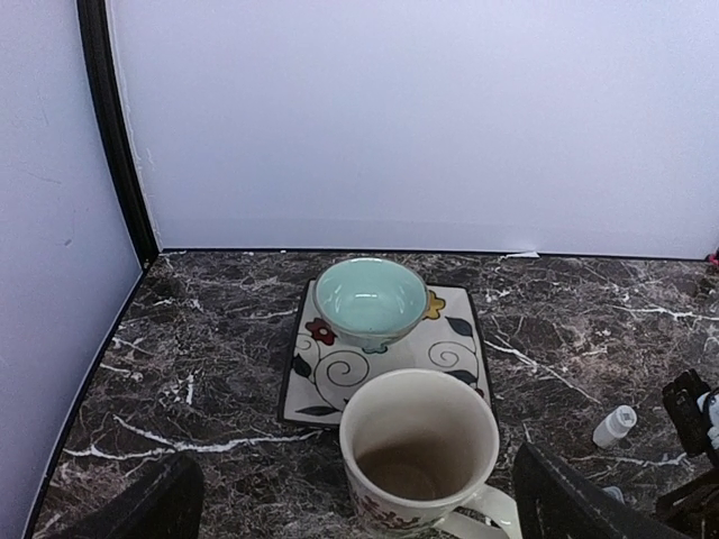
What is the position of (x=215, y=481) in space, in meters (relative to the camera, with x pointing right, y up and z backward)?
(-0.121, -0.189, -0.297)

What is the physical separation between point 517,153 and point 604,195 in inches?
7.59

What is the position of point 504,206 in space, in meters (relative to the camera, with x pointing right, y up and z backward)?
(0.238, 0.100, -0.557)

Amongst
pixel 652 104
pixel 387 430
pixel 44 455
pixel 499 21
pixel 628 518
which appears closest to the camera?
pixel 628 518

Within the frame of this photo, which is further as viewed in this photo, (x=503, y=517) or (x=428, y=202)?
(x=428, y=202)

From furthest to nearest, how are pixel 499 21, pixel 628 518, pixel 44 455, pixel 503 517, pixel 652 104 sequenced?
1. pixel 652 104
2. pixel 499 21
3. pixel 44 455
4. pixel 503 517
5. pixel 628 518

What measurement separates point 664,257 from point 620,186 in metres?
0.243

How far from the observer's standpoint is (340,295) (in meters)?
0.416

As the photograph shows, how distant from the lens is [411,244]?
1.965 ft

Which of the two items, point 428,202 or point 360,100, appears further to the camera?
point 428,202

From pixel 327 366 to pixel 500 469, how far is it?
0.204m

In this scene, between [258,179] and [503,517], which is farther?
[258,179]

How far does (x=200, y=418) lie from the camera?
0.349 metres

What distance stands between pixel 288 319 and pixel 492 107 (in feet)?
1.269

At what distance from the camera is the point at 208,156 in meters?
0.509

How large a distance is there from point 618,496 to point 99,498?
1.633ft

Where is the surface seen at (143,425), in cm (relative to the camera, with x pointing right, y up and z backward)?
(-21.2, -15.8, -33.5)

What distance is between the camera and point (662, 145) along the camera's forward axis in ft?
1.555

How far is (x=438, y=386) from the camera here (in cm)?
23.5

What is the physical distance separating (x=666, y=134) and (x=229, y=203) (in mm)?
725

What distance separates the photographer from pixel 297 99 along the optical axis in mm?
463

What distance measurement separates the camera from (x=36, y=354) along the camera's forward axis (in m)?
0.326

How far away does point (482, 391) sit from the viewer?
36.1 centimetres
